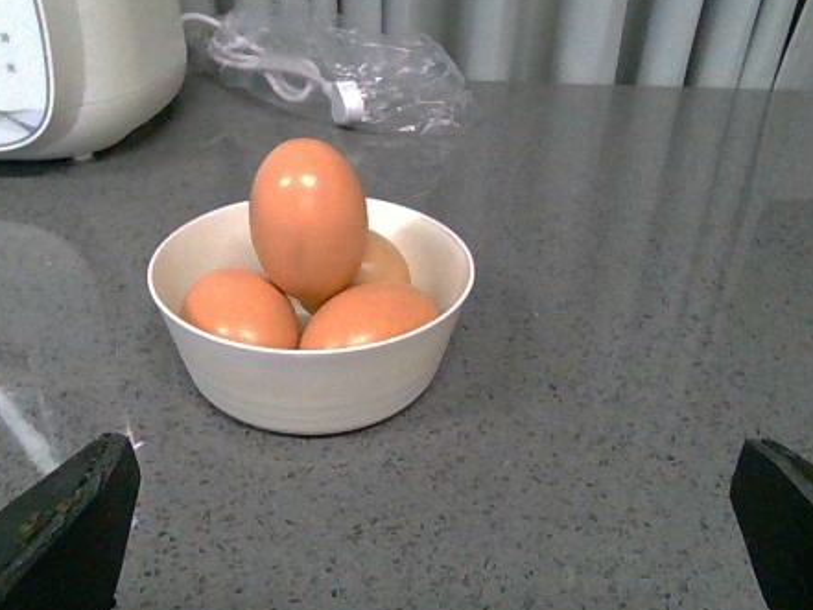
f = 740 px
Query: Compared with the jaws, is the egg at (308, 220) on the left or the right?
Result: Left, that's it.
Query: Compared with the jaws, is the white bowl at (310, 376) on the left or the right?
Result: Left, that's it.
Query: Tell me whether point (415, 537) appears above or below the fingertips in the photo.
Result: Point (415, 537) appears below the fingertips in the photo.
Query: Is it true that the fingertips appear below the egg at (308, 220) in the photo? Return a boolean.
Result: True.
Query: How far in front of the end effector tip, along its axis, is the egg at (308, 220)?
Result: Roughly 15.6 cm ahead of the tips.
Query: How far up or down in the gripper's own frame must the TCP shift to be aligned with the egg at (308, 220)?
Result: It's 3.5 cm down in the gripper's frame.
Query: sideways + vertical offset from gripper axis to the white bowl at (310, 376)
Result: Move 2.5 cm left and 6.7 cm down.
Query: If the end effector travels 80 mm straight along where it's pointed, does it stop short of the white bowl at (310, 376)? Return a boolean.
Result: True
